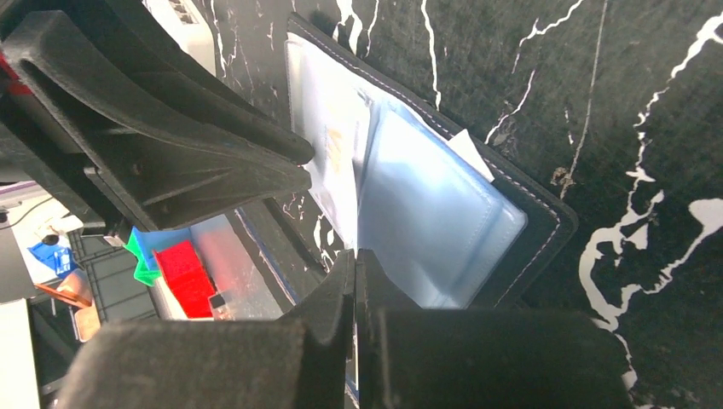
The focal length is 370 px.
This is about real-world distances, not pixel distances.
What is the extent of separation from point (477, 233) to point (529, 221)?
1.7 cm

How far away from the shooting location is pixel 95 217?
162 millimetres

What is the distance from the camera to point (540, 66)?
97 millimetres

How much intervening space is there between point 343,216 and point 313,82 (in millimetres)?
68

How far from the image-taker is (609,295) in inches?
3.99

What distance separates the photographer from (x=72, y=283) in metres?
2.32

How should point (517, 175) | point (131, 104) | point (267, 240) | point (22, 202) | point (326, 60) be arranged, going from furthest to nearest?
point (22, 202), point (267, 240), point (326, 60), point (131, 104), point (517, 175)

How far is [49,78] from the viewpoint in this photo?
0.12 metres

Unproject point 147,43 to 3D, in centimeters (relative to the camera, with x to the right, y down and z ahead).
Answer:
(-8.8, -6.8, 15.1)

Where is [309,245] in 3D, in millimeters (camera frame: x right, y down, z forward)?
(-39, 28, 273)

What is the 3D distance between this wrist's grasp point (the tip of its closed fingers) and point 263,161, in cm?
6.5

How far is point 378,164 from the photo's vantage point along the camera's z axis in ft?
0.50

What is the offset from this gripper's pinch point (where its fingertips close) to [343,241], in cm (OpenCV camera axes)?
(-1.0, 0.1, 7.4)

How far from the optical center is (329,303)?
8.6cm

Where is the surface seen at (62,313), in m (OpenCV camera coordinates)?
(-2.187, 0.772, 2.668)

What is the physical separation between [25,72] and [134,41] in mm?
48

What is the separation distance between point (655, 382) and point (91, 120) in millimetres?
195

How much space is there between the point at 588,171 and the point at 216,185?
0.525 ft

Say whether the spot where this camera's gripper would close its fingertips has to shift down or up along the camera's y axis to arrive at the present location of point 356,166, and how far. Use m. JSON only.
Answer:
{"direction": "up", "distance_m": 0.038}

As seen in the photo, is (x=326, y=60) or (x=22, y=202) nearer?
(x=326, y=60)

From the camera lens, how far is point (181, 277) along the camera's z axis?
0.81 m

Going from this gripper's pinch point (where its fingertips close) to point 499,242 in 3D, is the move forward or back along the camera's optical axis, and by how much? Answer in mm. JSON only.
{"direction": "back", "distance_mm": 35}

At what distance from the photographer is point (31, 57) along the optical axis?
10.5 cm

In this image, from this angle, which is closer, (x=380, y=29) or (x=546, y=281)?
(x=546, y=281)

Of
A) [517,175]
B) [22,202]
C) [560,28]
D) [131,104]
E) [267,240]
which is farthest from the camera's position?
[22,202]

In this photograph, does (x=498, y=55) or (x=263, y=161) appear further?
(x=263, y=161)

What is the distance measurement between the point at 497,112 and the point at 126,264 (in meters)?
2.87
